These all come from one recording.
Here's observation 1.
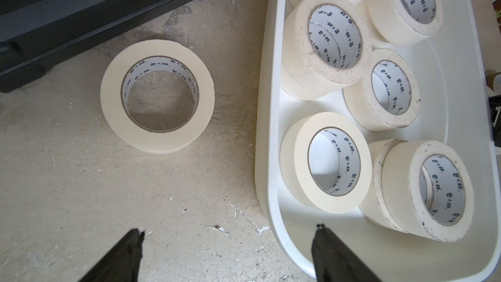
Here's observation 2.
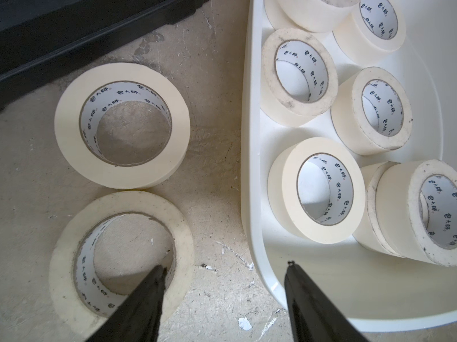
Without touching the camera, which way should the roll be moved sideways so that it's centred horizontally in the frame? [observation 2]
left
